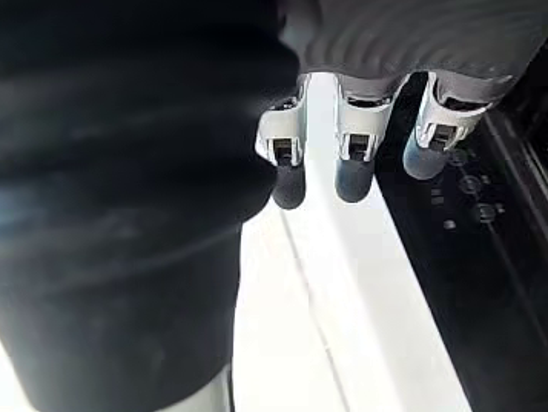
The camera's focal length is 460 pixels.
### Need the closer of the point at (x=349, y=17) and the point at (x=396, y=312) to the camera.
The point at (x=349, y=17) is in front.

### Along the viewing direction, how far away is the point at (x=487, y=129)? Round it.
Around 16 inches.

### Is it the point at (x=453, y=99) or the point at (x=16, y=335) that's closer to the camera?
the point at (x=16, y=335)

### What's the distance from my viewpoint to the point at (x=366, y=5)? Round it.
The camera is 3 inches from the point at (x=366, y=5).

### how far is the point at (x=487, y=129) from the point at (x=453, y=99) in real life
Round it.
Approximately 12 inches.

